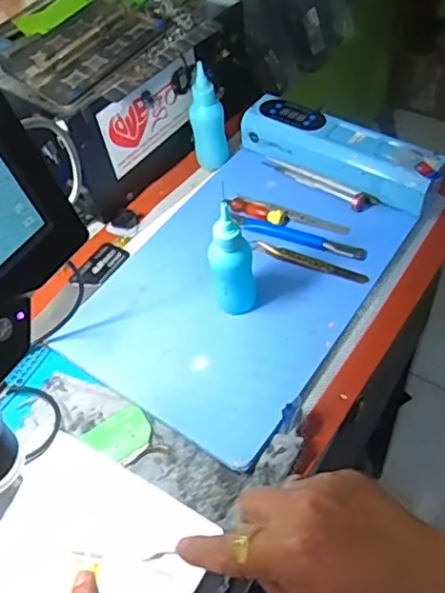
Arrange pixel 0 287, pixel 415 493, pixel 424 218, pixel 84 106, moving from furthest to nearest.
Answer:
pixel 415 493
pixel 424 218
pixel 84 106
pixel 0 287

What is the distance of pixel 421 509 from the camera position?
1.370 meters

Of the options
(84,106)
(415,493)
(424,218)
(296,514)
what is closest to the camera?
(296,514)

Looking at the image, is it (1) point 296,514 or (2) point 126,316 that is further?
(2) point 126,316

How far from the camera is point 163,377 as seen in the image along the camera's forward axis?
19.13 inches

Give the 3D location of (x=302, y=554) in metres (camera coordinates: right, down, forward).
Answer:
(0.039, 0.126, 0.297)

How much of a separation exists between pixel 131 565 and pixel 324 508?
0.161 m

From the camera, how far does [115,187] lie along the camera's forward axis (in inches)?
23.27

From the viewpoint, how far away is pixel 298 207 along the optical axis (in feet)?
1.946

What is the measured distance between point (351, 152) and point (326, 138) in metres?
0.032

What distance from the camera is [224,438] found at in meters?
0.444

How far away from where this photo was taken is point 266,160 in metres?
0.628

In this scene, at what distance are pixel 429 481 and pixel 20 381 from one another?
3.645 feet

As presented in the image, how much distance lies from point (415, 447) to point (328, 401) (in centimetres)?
98.6

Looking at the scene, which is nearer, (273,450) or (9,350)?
(9,350)

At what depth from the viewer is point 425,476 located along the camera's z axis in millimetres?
1352

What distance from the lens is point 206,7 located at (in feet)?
1.969

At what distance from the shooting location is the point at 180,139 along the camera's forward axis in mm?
629

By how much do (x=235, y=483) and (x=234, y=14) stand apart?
1.502 ft

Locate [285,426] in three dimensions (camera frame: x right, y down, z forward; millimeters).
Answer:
(47, 97, 448)

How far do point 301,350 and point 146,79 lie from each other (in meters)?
0.280

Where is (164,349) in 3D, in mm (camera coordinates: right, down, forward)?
(-49, 44, 507)

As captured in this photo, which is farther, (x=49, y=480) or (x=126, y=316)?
(x=126, y=316)
